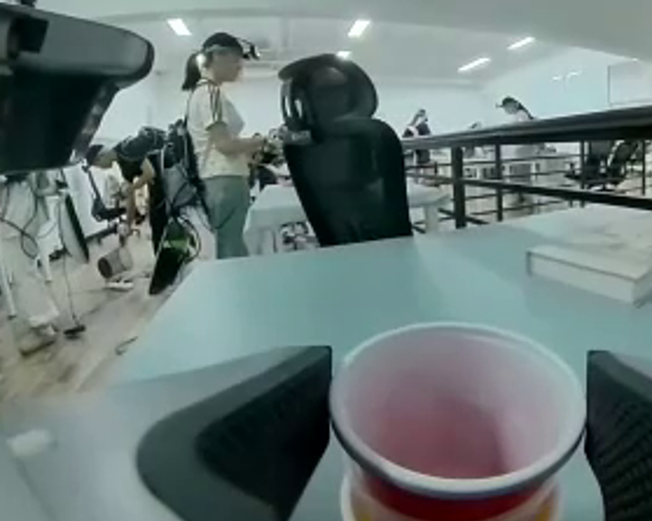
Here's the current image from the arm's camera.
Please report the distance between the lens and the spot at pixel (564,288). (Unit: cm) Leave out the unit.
37.9
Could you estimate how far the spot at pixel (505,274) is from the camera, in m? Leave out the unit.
0.471
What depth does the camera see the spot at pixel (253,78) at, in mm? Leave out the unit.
6632
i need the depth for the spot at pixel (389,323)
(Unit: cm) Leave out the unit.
40.5
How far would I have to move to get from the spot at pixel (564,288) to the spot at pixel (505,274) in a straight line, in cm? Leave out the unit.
10.1
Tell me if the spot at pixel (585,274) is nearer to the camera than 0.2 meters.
nope
